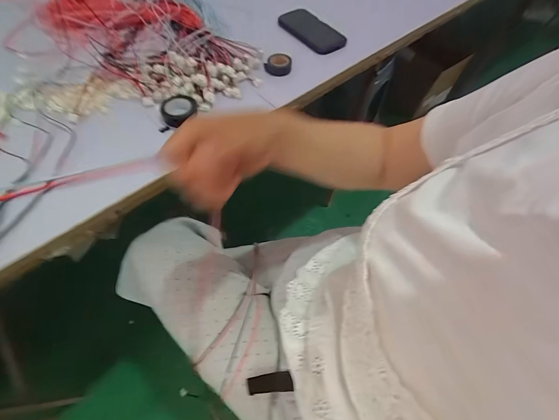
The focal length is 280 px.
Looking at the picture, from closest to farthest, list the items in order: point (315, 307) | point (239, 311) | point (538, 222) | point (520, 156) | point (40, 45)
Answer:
point (538, 222), point (520, 156), point (315, 307), point (239, 311), point (40, 45)

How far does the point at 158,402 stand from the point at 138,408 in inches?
2.31

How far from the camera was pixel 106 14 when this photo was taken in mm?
631

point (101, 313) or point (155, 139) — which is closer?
point (155, 139)

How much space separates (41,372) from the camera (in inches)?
35.44

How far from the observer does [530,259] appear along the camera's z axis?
16.0cm

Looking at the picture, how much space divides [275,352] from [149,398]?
2.590ft

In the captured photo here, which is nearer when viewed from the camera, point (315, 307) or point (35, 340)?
point (315, 307)

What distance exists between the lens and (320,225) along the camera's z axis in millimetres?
1234

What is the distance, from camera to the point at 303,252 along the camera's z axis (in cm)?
49.3

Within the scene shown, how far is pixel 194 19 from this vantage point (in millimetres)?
635

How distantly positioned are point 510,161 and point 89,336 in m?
1.25

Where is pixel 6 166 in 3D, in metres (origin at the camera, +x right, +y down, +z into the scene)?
(-0.420, -0.066, 0.426)

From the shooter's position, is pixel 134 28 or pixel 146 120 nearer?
pixel 146 120

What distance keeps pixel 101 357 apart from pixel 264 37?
47.24 inches

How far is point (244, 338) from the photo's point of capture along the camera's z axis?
42.2 cm

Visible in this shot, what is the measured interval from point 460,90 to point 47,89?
1.95 meters

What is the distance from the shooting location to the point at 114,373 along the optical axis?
3.124 ft

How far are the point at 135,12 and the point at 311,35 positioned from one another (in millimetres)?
418

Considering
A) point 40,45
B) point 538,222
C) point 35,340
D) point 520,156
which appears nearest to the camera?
point 538,222

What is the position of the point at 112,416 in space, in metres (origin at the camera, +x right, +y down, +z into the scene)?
(-0.528, 0.653, 0.877)

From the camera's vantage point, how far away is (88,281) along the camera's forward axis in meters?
0.97

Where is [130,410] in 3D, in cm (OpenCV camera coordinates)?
(-48.2, 65.0, 89.6)
